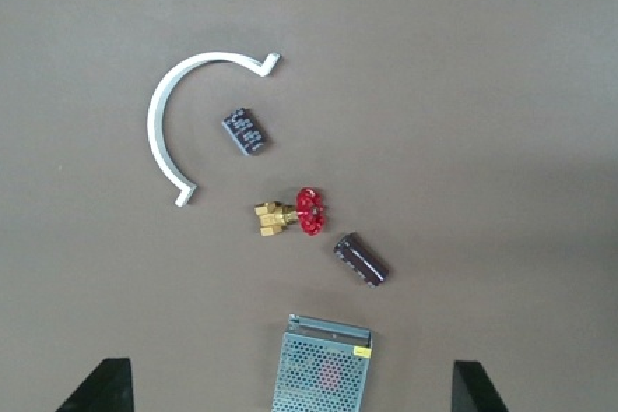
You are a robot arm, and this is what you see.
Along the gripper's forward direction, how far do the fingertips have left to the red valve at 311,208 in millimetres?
411 millimeters
